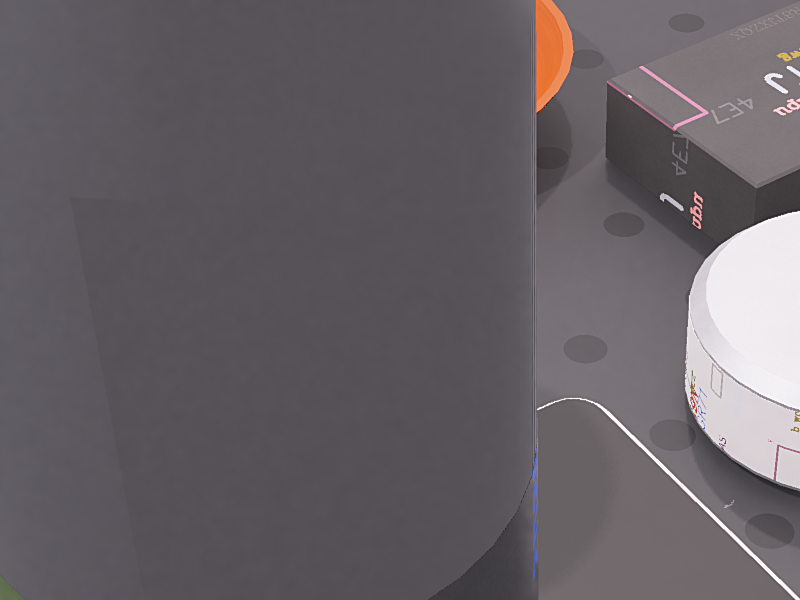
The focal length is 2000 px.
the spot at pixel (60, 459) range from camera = 255 millimetres
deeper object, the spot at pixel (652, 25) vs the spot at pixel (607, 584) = The spot at pixel (652, 25)
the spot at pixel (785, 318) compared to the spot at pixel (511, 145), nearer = The spot at pixel (511, 145)
